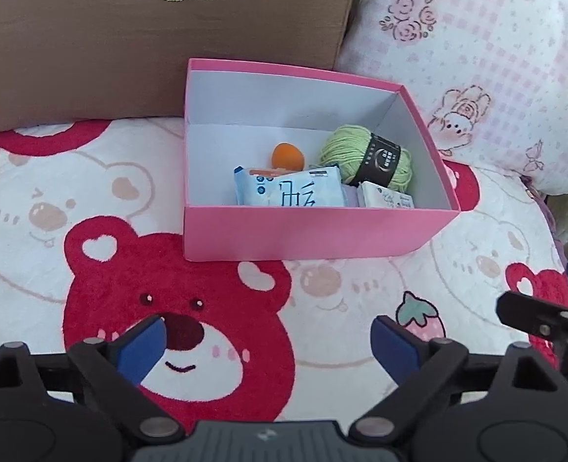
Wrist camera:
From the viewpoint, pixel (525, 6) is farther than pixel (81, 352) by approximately 28.4 cm.
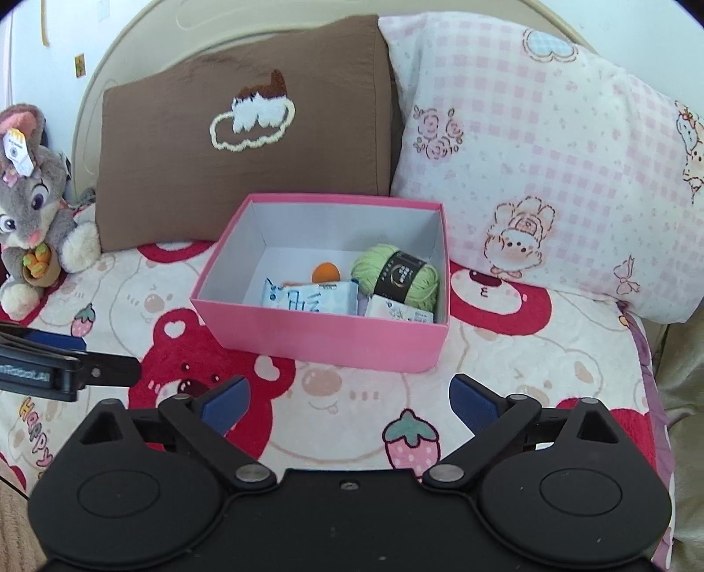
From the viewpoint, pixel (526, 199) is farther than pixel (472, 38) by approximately 10.3 cm.
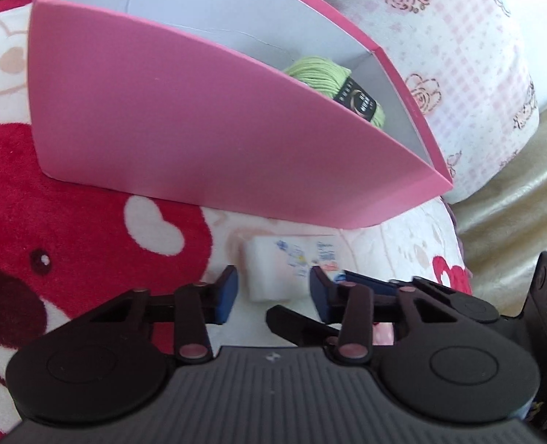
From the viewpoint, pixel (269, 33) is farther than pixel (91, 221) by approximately 12.1 cm.
